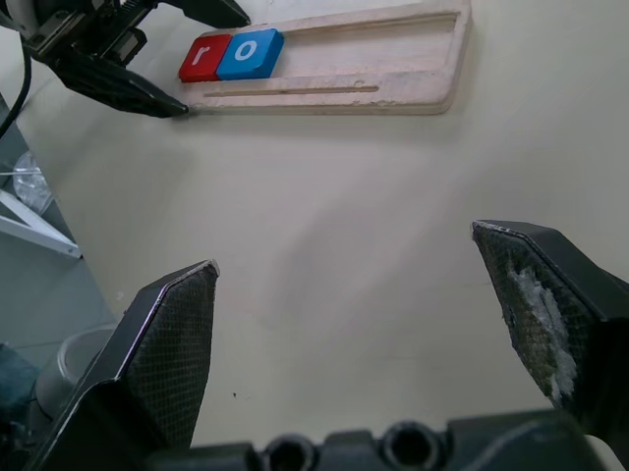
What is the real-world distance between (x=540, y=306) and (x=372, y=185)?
9.2 centimetres

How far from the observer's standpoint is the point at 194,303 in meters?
0.085

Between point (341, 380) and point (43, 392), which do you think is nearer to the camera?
point (341, 380)

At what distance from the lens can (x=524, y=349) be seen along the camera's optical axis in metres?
0.079

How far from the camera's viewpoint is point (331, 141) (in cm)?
17.3

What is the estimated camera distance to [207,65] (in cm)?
21.9

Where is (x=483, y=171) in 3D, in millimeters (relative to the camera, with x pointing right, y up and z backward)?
(64, 24, -143)

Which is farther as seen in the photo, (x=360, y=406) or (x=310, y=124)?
(x=310, y=124)

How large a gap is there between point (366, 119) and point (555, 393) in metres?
0.130

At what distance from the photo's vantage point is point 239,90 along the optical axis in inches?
8.18

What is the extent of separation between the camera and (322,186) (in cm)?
16.5

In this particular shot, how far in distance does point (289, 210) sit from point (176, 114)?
9.9 cm

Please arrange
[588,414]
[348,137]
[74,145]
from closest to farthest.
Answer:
[588,414] < [348,137] < [74,145]

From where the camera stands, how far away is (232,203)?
0.596 ft

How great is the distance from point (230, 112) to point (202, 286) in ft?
0.457

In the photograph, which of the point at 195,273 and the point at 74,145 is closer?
the point at 195,273

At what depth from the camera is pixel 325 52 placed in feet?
0.648

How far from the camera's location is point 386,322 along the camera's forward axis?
0.444ft

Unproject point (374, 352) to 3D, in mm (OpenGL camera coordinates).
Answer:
(22, -40, -133)

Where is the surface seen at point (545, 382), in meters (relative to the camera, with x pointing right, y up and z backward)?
(0.044, -0.027, -0.072)

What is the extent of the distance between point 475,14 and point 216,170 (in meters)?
0.140

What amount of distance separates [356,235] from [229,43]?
0.466 ft

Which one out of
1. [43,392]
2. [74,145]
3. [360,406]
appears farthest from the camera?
[43,392]
